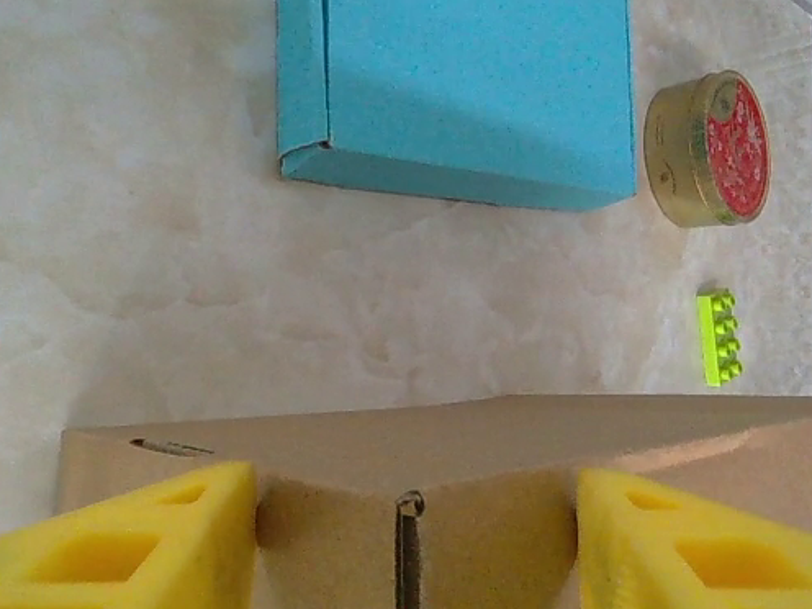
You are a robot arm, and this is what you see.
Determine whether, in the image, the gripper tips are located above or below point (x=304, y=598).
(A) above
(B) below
(A)
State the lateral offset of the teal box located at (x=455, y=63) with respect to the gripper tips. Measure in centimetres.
1.6 cm to the right.
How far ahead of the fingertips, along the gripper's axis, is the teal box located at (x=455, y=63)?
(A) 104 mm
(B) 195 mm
(B)
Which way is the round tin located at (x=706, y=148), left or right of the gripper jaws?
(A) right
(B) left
(A)
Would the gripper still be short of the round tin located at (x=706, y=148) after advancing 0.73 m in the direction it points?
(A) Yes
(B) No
(B)
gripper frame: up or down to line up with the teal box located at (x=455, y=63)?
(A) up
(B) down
(A)
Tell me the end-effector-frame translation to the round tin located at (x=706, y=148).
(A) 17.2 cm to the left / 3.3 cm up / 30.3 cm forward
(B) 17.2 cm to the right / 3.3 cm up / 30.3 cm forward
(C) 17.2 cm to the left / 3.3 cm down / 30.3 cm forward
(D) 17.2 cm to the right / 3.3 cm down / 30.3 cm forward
(D)
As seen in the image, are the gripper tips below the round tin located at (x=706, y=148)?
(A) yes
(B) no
(A)
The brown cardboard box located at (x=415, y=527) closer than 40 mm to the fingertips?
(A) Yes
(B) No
(A)
